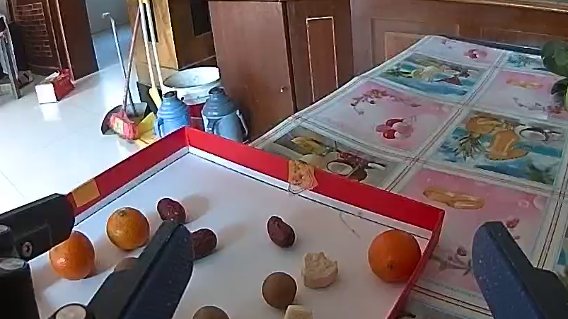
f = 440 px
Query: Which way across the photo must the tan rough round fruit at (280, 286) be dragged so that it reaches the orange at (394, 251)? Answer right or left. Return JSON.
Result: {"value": "right"}
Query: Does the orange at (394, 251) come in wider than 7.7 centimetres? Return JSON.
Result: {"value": false}
